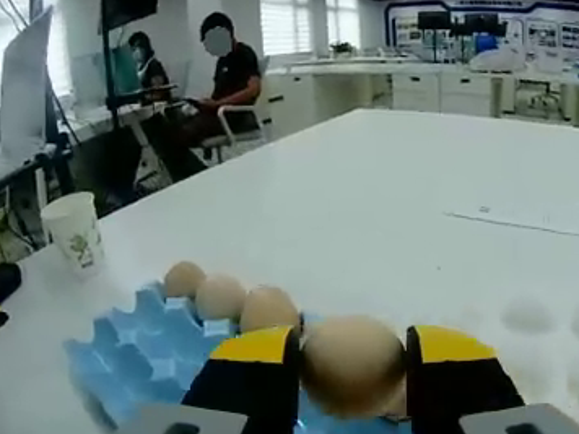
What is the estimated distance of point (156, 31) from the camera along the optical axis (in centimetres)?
437.9

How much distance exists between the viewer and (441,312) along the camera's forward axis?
0.820 ft

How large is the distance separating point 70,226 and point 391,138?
626 mm

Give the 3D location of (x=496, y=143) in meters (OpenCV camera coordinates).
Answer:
(0.423, -0.143, 0.601)

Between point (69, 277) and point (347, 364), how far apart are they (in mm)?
386

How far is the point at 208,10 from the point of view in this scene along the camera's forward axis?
12.062 feet

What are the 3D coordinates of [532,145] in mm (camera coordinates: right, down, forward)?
(500, -137, 571)

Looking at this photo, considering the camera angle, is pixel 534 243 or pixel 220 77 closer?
pixel 534 243

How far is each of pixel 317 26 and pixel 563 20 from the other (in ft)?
15.069

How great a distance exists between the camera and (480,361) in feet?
0.248

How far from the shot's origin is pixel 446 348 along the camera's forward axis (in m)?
0.087

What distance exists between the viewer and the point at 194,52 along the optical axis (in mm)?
4065

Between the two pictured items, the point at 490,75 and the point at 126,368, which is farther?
the point at 490,75

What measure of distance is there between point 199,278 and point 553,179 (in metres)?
0.516

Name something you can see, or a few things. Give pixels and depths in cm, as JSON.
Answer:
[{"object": "egg", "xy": [353, 363], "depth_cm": 10.0}]

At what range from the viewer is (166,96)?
2.295 meters

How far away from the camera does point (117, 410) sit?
0.566 feet

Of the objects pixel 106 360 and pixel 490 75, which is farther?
pixel 490 75
